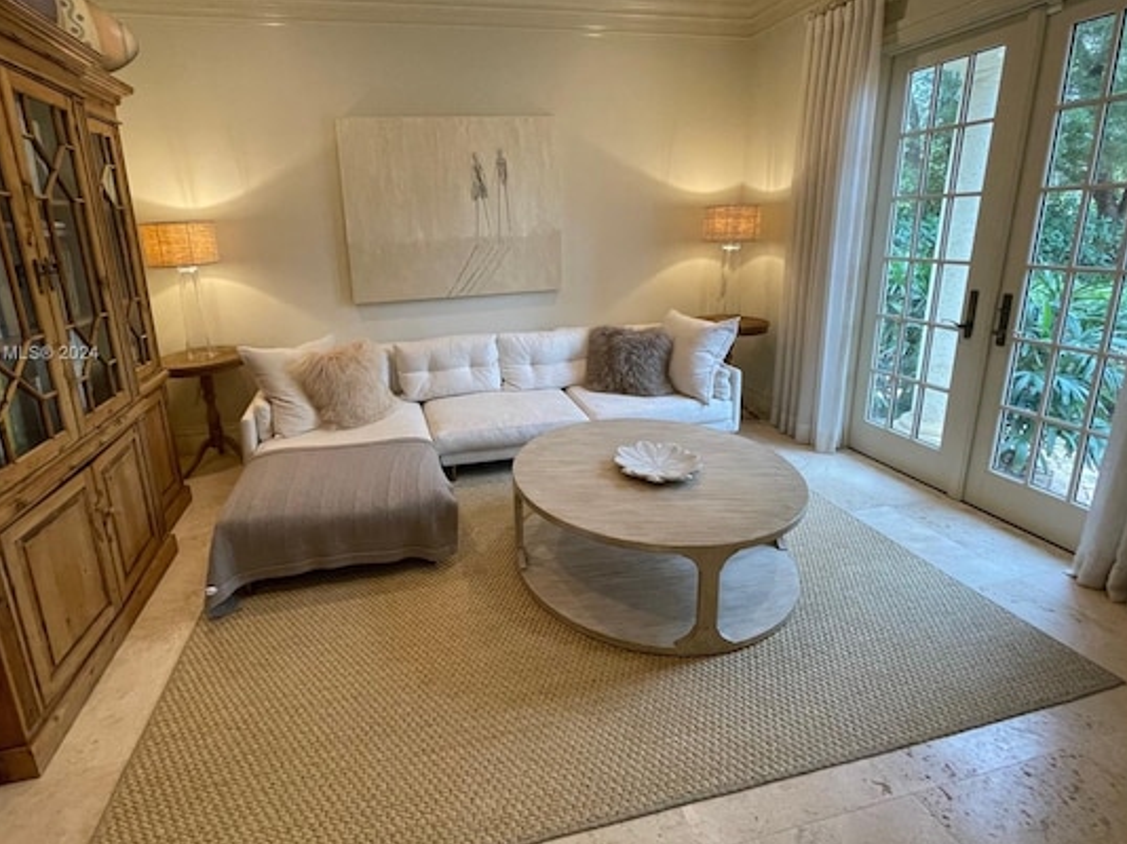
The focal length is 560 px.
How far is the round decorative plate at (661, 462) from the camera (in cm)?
216.6
